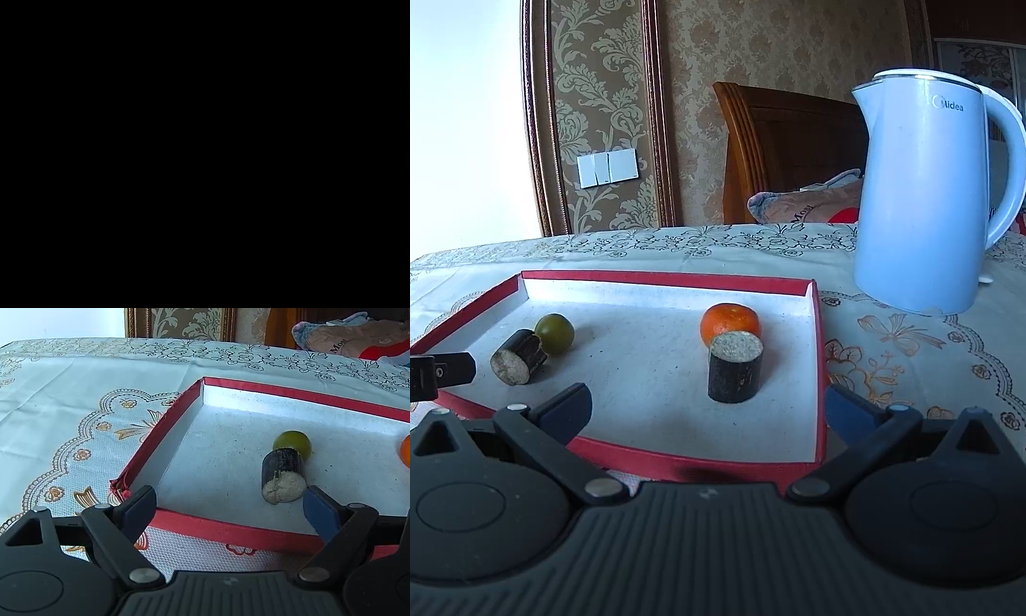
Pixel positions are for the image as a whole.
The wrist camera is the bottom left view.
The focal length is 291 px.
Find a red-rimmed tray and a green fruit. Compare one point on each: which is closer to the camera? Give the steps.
Red-rimmed tray: pixel (218, 527), depth ≈ 16.3 cm
Green fruit: pixel (293, 444), depth ≈ 23.8 cm
Compare the depths: 16.3 < 23.8
Closer: red-rimmed tray
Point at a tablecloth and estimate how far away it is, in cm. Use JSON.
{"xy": [40, 411], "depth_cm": 29.7}
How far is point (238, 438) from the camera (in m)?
0.285
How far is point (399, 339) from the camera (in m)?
1.324
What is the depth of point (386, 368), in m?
0.544
